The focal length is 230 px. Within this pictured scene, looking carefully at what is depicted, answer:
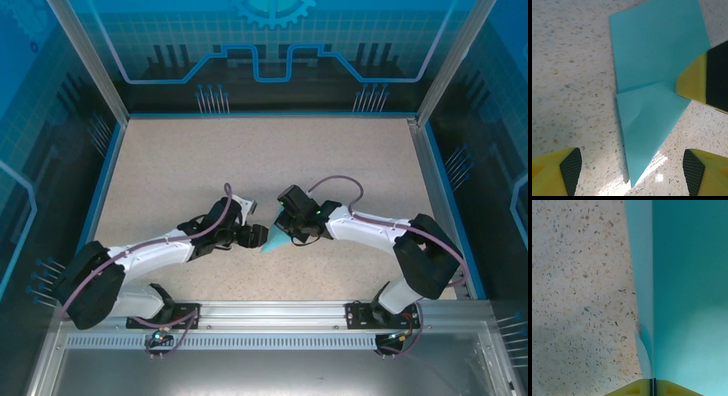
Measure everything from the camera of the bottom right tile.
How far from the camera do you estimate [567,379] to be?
0.22 metres

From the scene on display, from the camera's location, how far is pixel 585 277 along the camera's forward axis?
0.568 feet

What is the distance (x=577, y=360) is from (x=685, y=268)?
0.14m

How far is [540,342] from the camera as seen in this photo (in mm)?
231

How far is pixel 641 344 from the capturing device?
0.508 ft

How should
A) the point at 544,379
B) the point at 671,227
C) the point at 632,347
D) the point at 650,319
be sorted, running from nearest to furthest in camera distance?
the point at 671,227, the point at 650,319, the point at 632,347, the point at 544,379

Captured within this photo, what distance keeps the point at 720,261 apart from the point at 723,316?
0.090 feet

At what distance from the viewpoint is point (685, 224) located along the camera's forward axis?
10.6 cm

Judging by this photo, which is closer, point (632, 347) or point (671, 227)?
point (671, 227)

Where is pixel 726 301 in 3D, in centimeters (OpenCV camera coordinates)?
(4.7, 0.1, 10.6)

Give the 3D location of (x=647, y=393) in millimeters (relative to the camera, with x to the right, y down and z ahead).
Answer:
(6, 32, 75)

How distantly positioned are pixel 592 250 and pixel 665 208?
0.225 feet

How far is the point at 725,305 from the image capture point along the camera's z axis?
106mm

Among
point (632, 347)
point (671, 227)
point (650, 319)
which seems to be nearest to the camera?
point (671, 227)

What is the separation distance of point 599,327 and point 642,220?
90 millimetres

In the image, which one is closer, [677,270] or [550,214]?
[677,270]

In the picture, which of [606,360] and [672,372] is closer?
[672,372]

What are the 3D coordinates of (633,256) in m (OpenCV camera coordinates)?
(0.003, -0.025, 0.143)

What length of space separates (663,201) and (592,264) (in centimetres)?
7.3

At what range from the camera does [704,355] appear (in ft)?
0.40

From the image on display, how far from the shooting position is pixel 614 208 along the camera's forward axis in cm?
14.4

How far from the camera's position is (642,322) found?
0.15 metres

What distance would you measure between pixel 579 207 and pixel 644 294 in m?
0.08
